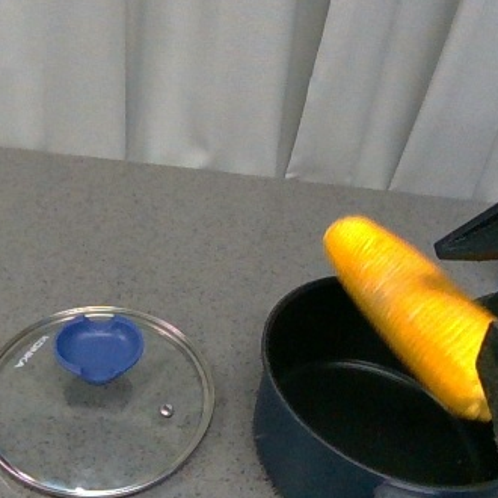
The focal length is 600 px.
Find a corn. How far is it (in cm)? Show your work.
Pixel: (417, 310)
Edge pixels: (389, 345), (449, 281)
Size in the image = sqrt((449 - 389)**2 + (345 - 281)**2) = 88 px
True size ~ 3.9 cm
Depth = focal length * true size / size in the image = 600 * 3.9 / 88 = 26.6 cm
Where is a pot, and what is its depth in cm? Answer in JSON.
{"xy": [364, 439], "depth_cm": 41.7}
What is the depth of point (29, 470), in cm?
38.5
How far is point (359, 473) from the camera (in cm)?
31.2
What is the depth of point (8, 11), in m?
0.663
